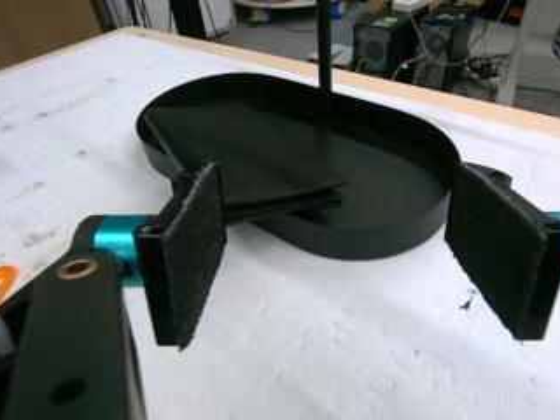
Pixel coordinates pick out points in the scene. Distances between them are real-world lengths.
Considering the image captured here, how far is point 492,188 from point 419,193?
0.679ft

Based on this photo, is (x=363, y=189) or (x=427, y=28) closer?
(x=363, y=189)

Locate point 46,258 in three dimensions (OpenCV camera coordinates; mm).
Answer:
(-164, 34, 278)

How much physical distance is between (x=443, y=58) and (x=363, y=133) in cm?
144.6

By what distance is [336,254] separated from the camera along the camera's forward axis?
243 millimetres

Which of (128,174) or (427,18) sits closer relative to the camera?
(128,174)

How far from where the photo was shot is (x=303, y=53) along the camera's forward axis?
2213 mm

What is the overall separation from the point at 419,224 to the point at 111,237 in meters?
0.191

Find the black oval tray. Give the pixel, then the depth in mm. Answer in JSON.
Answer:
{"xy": [391, 237], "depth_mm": 230}

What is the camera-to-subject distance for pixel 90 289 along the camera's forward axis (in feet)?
0.214

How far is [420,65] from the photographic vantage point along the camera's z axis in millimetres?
1592

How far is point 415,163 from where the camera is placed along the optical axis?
1.020 ft

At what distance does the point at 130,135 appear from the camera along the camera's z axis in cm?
39.7

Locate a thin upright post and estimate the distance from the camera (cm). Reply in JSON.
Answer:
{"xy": [324, 53], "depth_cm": 32.1}

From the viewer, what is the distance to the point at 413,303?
21.7cm

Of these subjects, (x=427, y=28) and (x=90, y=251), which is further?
(x=427, y=28)

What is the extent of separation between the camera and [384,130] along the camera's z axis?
0.339m

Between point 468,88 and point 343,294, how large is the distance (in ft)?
6.061

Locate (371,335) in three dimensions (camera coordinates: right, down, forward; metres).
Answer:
(0.051, 0.069, 0.206)
